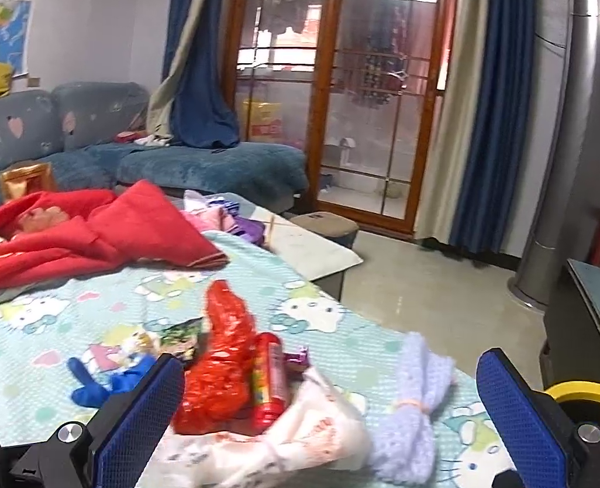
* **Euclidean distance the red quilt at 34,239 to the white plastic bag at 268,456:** 48.6 centimetres
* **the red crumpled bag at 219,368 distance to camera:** 26.9 centimetres
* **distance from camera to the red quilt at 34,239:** 44.5 centimetres
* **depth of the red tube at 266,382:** 28.0 centimetres
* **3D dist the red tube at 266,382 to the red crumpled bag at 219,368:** 4.2 centimetres
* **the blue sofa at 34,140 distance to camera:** 194.4 centimetres
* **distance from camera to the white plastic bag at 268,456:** 19.0 centimetres
